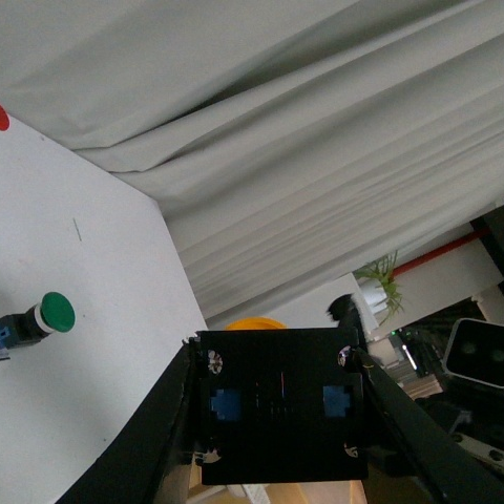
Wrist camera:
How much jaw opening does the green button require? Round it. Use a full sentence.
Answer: The width across the green button works out to 3cm.
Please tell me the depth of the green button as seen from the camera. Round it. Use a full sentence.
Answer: From where the picture was taken, the green button is about 37cm away.
